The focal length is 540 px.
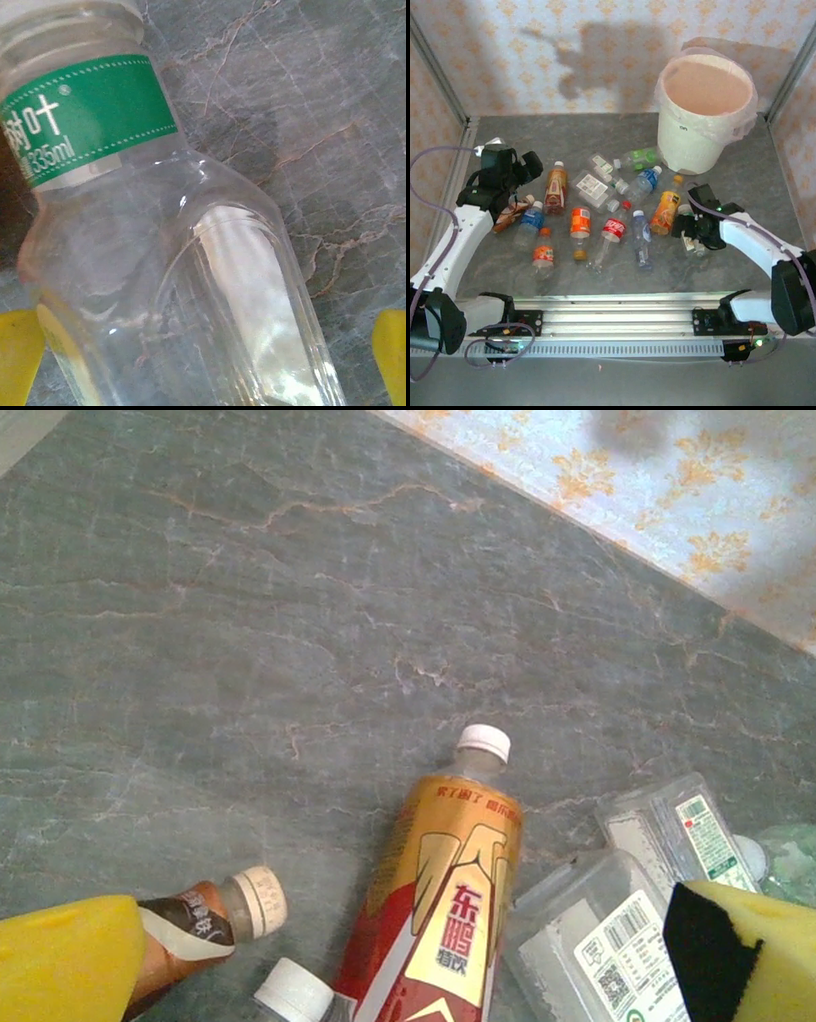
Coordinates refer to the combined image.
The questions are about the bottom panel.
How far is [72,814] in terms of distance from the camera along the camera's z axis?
0.261 metres

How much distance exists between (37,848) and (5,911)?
30 mm

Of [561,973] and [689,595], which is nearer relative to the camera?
[561,973]

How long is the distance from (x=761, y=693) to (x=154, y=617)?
0.501m

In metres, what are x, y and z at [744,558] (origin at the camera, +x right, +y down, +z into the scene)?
(0.298, -0.139, 0.476)

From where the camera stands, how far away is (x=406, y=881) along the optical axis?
253mm

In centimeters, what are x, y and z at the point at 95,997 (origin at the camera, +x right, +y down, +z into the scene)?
(-5.0, 4.5, 8.4)

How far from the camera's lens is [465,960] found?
0.777 feet

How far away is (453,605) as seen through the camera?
0.398 m

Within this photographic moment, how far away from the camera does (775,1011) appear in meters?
0.066

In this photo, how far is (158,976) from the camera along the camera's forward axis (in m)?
0.215

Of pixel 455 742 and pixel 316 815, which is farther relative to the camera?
pixel 455 742

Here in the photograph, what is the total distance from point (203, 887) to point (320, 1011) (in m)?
0.076

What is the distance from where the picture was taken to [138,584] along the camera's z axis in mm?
318

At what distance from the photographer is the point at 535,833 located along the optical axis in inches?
13.76

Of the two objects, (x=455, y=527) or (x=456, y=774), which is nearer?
(x=456, y=774)
